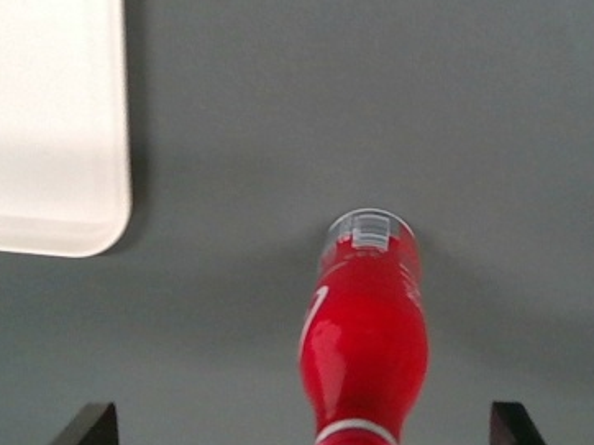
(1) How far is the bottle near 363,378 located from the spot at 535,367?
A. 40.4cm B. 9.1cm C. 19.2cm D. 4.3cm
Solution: C.
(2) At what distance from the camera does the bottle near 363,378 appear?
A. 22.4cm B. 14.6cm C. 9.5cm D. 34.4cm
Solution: A.
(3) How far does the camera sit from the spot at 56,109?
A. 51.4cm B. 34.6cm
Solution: B.
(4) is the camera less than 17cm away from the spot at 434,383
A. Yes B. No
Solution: B.
